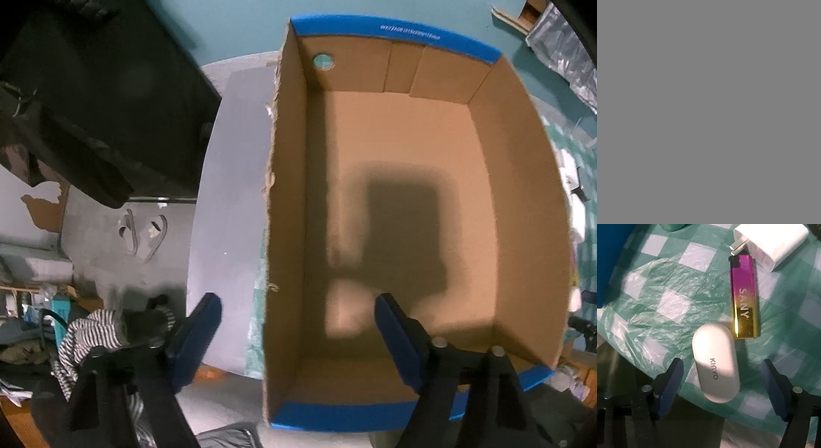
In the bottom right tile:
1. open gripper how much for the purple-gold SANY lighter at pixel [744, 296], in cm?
2.4
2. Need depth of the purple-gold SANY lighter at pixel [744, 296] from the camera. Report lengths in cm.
12.2
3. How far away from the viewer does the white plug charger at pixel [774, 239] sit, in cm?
10.4
